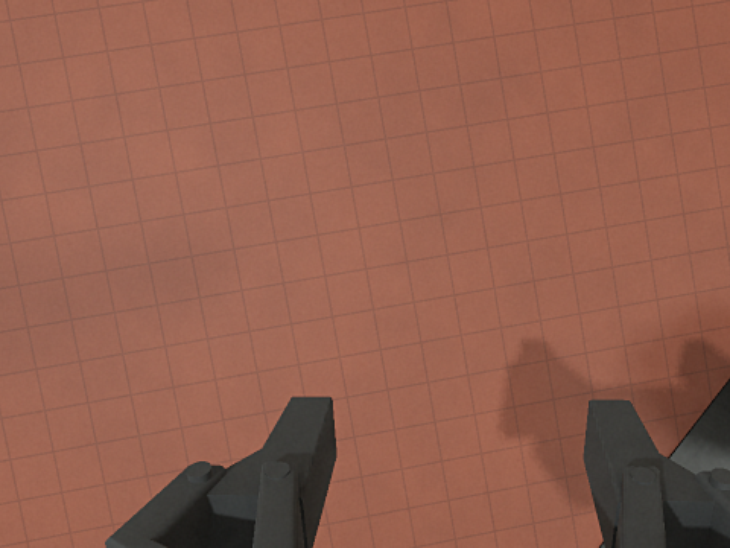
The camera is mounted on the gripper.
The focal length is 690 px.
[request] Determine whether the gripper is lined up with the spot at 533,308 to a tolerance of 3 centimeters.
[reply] no
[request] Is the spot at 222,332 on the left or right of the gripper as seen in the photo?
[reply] left
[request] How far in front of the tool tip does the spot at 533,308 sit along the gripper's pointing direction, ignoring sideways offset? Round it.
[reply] 17 centimeters
